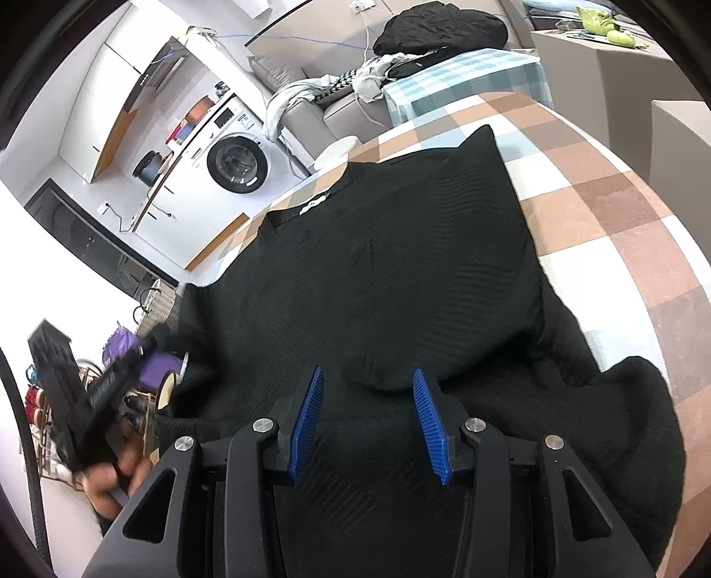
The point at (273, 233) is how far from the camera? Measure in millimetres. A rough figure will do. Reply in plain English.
Seen from the camera, the point at (273, 233) lies at a depth of 463 millimetres.
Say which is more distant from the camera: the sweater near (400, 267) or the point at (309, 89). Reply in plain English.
Given the sweater near (400, 267) and the point at (309, 89), the farther one from the lens is the point at (309, 89).
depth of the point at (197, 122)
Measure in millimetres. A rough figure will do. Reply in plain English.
Seen from the camera, the point at (197, 122) lies at a depth of 1568 millimetres.
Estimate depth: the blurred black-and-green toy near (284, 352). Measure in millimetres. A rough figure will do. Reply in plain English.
I can't see the blurred black-and-green toy here.
